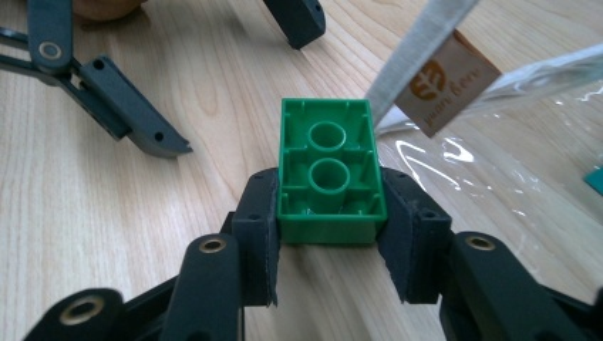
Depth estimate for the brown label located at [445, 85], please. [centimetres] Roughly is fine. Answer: 9
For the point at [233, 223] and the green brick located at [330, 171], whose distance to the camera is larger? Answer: green brick located at [330, 171]
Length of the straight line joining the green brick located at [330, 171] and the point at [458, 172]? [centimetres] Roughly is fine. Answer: 7
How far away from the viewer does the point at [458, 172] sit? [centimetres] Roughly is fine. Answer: 13
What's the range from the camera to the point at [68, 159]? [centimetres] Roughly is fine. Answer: 12
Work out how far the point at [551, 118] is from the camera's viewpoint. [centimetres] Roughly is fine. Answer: 14
